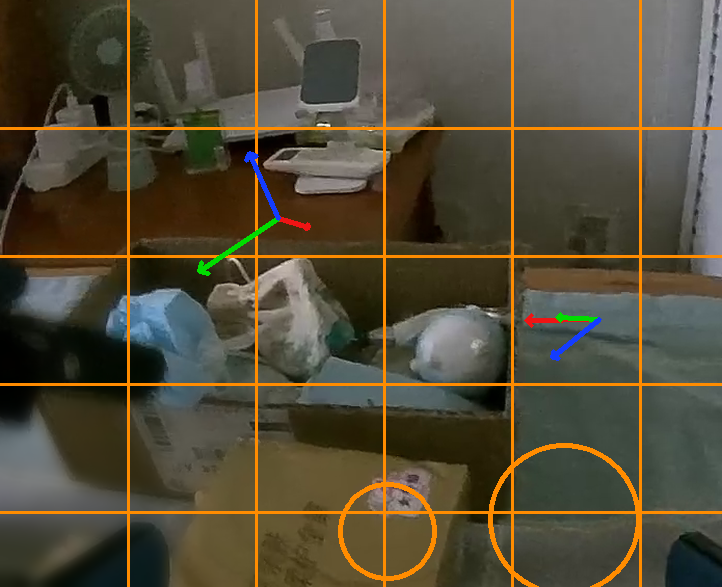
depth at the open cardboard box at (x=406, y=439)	0.299 m
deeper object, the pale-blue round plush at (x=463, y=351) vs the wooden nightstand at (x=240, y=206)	the wooden nightstand
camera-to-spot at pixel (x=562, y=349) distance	0.425 m
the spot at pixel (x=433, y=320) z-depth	0.376 m
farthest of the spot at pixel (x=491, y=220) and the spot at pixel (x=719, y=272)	the spot at pixel (x=491, y=220)
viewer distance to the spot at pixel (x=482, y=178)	1.034 m
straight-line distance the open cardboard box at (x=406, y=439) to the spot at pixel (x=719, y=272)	0.603 m
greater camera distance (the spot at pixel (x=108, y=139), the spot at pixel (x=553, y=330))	the spot at pixel (x=108, y=139)
